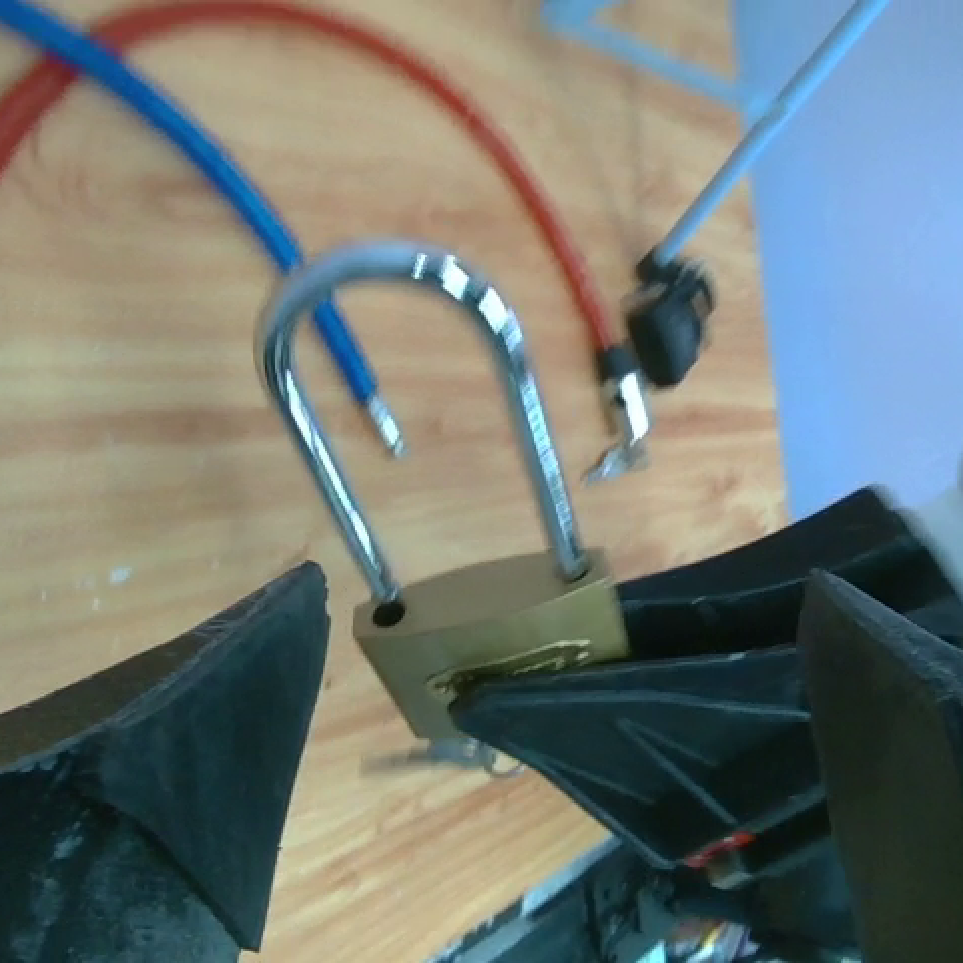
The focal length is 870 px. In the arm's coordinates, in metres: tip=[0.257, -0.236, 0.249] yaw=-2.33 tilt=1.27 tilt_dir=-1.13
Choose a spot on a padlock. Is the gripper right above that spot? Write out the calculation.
Padlock: pixel (510, 616)
Spot straight below the gripper: (33, 624)
Gap right in the picture: about 0.020 m
Gap up in the picture: about -0.002 m
Picture right, in the arm's axes = (cos(yaw), sin(yaw)) = (cos(-2.33), sin(-2.33)) = (-0.688, -0.725)
Picture up, in the arm's axes = (-sin(yaw), cos(yaw)) = (0.725, -0.688)
Move = gap right * picture right + gap up * picture up = 0.020 * (-0.688, -0.725) + (-0.002) * (0.725, -0.688) = (-0.015, -0.013) m
Goal = tip + move = (0.257, -0.236) + (-0.015, -0.013) = (0.242, -0.249) m
Length of the move = sqrt((-0.015)^2 + (-0.013)^2) = 0.01985 m
Lined up (within 0.02 m)? 0.01985 < 0.02, so yes
